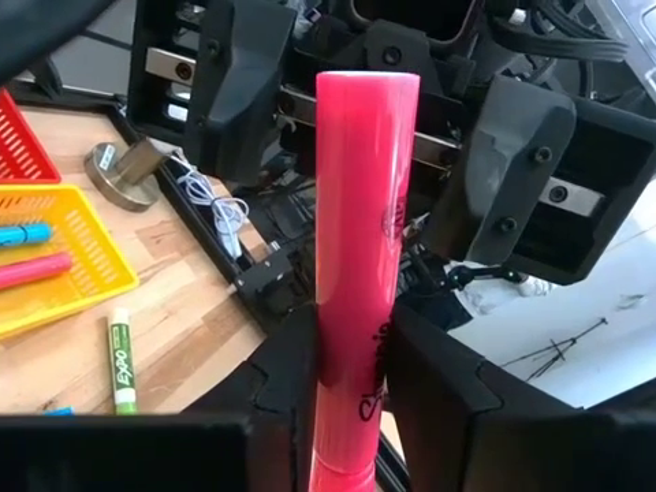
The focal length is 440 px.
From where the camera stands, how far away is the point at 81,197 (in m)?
0.400

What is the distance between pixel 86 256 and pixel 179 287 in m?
0.144

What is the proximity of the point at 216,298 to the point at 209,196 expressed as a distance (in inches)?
6.96

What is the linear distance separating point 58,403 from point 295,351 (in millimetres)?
340

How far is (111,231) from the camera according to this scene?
49.4 centimetres

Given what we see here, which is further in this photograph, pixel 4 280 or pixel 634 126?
pixel 4 280

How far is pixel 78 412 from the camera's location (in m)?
0.340

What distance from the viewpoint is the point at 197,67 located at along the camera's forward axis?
0.148 m

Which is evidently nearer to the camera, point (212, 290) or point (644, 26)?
point (212, 290)

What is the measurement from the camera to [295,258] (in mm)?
641

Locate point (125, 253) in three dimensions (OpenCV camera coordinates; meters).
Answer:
(-0.231, 0.009, 0.493)

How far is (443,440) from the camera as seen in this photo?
0.068 metres

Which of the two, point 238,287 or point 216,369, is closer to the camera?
point 216,369

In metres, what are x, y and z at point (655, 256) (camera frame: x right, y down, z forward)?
(2.765, 0.087, 3.800)

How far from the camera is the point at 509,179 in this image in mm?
141

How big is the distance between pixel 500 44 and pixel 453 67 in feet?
0.072

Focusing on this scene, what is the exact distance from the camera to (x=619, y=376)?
360.6cm
